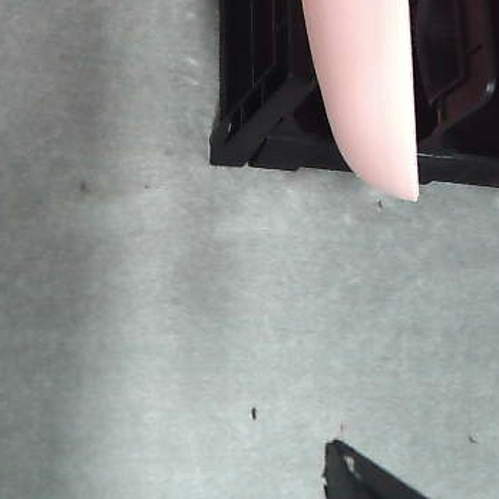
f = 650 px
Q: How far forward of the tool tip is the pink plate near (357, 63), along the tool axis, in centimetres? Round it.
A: 10cm
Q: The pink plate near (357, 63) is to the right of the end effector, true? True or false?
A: true
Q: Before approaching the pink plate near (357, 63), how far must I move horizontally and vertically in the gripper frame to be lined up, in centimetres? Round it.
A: 6cm to the right, 7cm up
